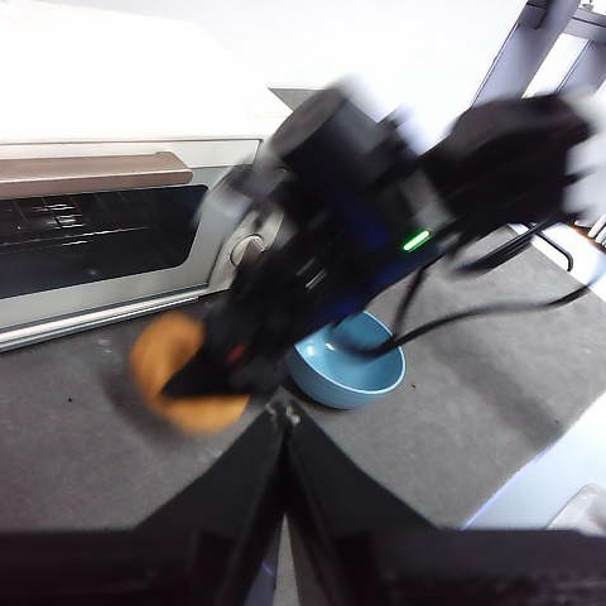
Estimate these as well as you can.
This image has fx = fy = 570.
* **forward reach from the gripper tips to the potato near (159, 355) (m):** 0.281
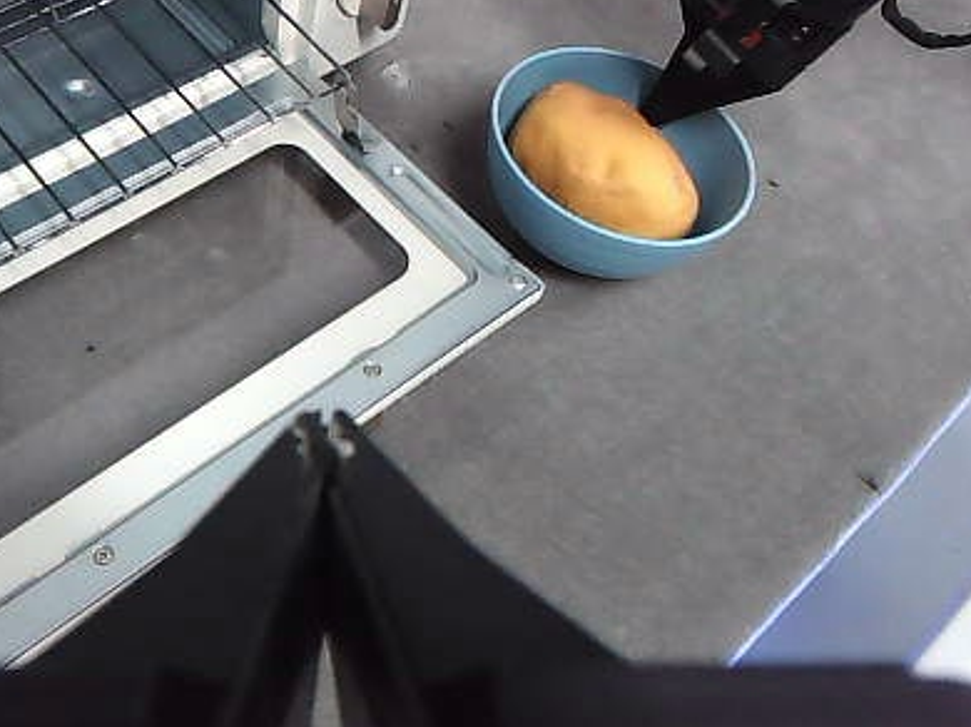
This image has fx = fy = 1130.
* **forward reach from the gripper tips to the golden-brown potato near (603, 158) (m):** 0.390
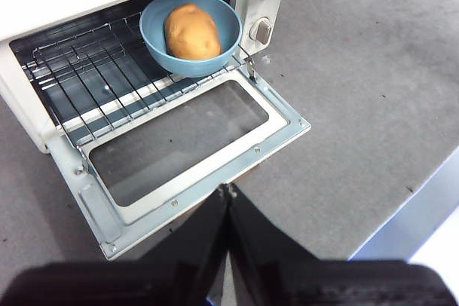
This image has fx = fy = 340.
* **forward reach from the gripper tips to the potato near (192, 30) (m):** 0.302
